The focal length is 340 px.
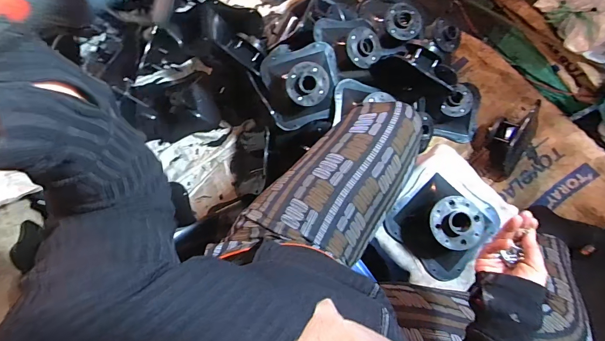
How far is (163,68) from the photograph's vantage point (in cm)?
101.0

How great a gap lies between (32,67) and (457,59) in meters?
1.129

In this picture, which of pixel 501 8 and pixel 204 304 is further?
pixel 501 8

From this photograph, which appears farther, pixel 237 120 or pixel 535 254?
pixel 237 120

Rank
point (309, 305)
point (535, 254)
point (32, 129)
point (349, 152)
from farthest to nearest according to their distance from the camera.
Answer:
1. point (349, 152)
2. point (535, 254)
3. point (309, 305)
4. point (32, 129)

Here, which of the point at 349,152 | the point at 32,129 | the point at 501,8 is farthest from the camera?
the point at 501,8

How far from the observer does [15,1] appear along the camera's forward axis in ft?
0.510

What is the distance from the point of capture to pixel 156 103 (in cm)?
99.1

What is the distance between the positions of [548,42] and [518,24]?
0.340 feet

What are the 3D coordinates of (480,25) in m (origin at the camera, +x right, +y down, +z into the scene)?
(0.543, -0.443, 1.029)

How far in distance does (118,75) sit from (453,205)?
84.8cm

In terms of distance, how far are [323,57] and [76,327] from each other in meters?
0.772

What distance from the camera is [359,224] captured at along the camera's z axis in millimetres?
589

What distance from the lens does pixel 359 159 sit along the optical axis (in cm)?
58.0

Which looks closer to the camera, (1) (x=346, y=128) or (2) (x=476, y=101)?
(1) (x=346, y=128)

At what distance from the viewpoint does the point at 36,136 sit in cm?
16.8

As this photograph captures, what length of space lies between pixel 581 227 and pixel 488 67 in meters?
0.538

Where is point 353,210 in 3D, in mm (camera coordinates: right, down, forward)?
(87, 68, 577)

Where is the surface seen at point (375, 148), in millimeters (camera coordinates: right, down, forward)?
(126, -39, 586)

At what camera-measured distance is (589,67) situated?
1011 millimetres

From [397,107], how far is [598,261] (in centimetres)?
84.4

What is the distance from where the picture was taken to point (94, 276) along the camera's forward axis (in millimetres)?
218

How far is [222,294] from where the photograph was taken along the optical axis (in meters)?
0.232
